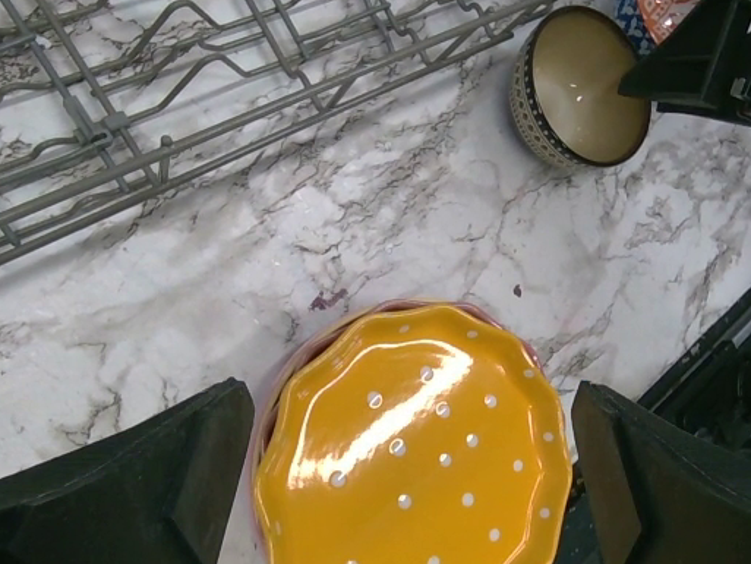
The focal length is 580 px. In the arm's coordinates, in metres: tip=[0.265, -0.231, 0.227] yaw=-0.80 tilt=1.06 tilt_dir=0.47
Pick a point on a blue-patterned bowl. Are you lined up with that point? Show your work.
Blue-patterned bowl: pixel (628, 16)
Where the gripper would land if it went straight down: (276, 393)
Gap right in the picture ≈ 0.257 m
Gap up in the picture ≈ 0.285 m
Picture right, in the arm's axes = (cos(yaw), sin(yaw)) = (cos(-0.80), sin(-0.80)) = (0.697, -0.717)
Picture up, in the arm's axes = (-sin(yaw), cos(yaw)) = (0.717, 0.697)
Move = gap right * picture right + gap up * picture up = 0.257 * (0.697, -0.717) + 0.285 * (0.717, 0.697) = (0.383, 0.014) m
Goal = tip + move = (0.265, -0.231) + (0.383, 0.014) = (0.648, -0.217) m
Length of the move = sqrt(0.383^2 + 0.014^2) = 0.383 m
Lined up (within 0.02 m)? 0.383 >= 0.02, so no
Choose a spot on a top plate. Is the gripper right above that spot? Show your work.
Top plate: pixel (413, 479)
Where the gripper would land if it went straight down: (276, 393)
Gap right in the picture ≈ 0.082 m
Gap up in the picture ≈ -0.049 m
Picture right, in the arm's axes = (cos(yaw), sin(yaw)) = (cos(-0.80), sin(-0.80)) = (0.697, -0.717)
Picture up, in the arm's axes = (-sin(yaw), cos(yaw)) = (0.717, 0.697)
Move = gap right * picture right + gap up * picture up = 0.082 * (0.697, -0.717) + (-0.049) * (0.717, 0.697) = (0.022, -0.093) m
Goal = tip + move = (0.265, -0.231) + (0.022, -0.093) = (0.287, -0.324) m
Length of the move = sqrt(0.022^2 + (-0.093)^2) = 0.096 m
Lined up (within 0.02 m)? 0.096 >= 0.02, so no
